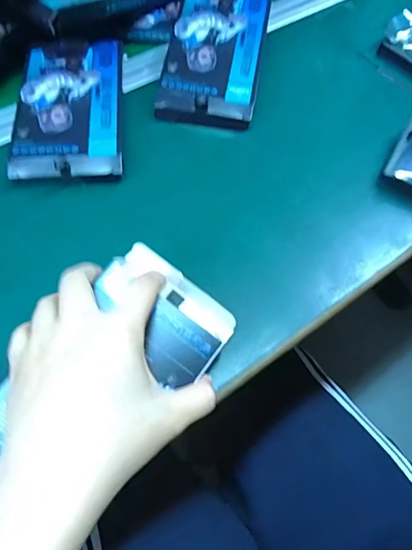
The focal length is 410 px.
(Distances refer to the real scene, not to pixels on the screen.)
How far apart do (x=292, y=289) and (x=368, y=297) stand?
883mm

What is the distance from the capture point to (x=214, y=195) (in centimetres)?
35.9

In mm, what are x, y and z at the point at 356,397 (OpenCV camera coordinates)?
(424, 342, 1161)

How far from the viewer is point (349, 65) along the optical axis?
0.44 meters

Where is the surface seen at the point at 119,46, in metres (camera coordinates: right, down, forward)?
(-0.089, -0.234, 0.423)

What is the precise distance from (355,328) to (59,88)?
100.0 centimetres

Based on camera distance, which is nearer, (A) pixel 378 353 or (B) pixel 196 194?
(B) pixel 196 194

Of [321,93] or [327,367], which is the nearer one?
[321,93]

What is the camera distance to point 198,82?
393 mm

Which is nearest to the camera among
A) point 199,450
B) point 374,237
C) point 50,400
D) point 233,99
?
point 50,400

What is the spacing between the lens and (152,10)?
44.3 centimetres

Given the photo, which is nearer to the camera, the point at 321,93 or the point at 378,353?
the point at 321,93

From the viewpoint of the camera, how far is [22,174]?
340 millimetres

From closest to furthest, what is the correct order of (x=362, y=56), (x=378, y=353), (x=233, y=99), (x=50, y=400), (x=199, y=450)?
1. (x=50, y=400)
2. (x=233, y=99)
3. (x=362, y=56)
4. (x=199, y=450)
5. (x=378, y=353)

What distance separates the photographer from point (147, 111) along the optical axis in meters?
0.39

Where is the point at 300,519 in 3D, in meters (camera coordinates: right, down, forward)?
(0.099, 0.255, 0.434)

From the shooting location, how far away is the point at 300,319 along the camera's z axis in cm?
31.0

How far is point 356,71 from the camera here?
43.9 cm

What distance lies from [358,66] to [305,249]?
0.24 metres

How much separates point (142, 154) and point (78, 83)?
0.10m

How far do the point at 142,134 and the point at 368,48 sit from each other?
277 millimetres

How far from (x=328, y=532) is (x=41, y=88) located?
51.9 centimetres

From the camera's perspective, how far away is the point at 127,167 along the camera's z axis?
35.8 cm
